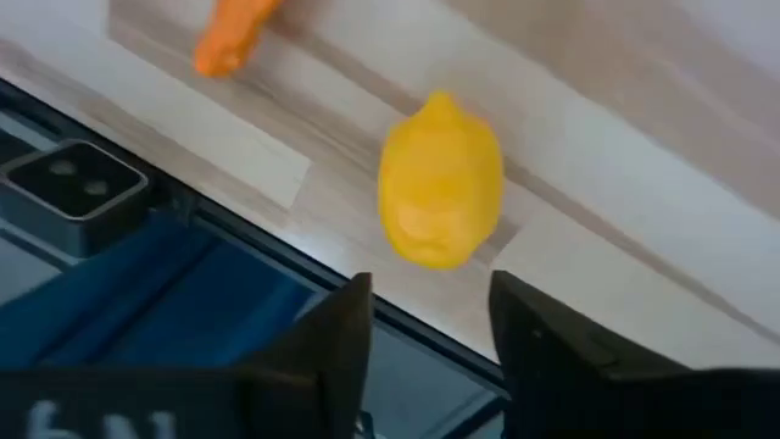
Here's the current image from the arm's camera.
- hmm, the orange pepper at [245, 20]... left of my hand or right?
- Left
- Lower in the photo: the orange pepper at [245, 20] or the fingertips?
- The fingertips
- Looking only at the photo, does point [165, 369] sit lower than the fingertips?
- Yes
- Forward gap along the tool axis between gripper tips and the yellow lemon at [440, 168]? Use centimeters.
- 3.5 centimeters
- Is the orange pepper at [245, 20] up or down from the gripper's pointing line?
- Up
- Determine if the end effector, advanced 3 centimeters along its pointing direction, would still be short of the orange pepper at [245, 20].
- Yes
